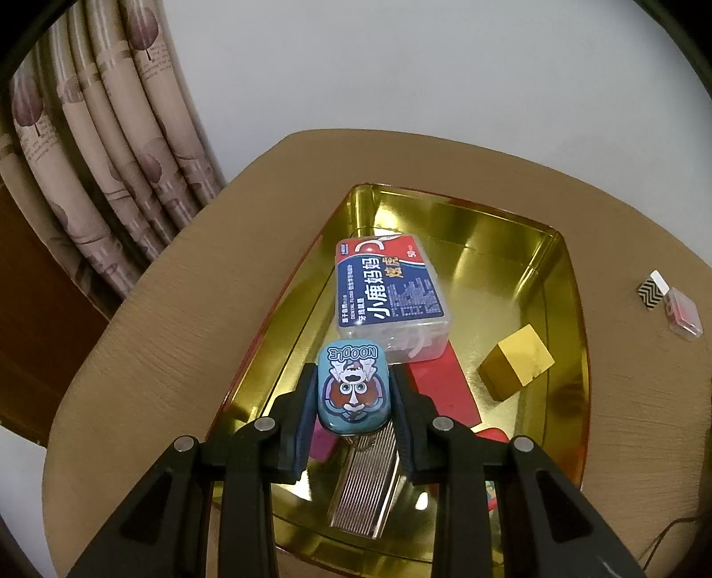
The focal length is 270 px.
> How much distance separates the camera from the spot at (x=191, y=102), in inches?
approx. 16.9 in
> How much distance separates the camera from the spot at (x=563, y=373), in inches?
approx. 4.9 in
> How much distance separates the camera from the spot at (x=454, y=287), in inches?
approx. 7.8 in
